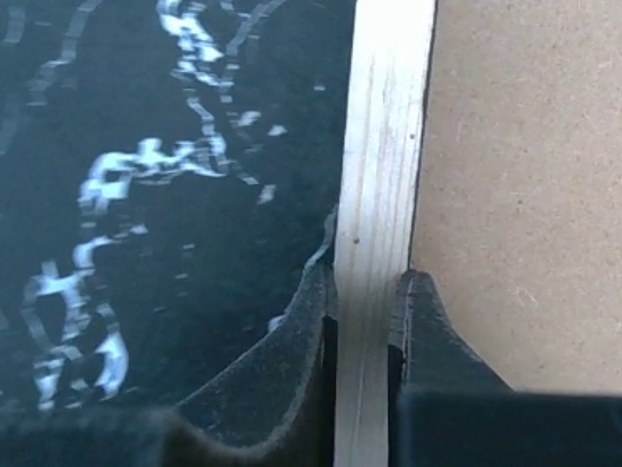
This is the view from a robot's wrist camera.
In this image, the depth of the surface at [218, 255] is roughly 284mm.
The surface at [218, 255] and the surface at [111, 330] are 60mm apart.
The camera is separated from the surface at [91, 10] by 284mm.
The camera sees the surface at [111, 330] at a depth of 309mm.
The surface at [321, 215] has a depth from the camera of 266mm.
